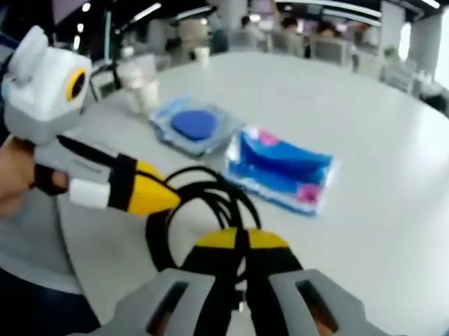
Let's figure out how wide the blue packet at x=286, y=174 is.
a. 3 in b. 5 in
b
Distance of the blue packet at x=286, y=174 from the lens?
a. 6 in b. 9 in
b
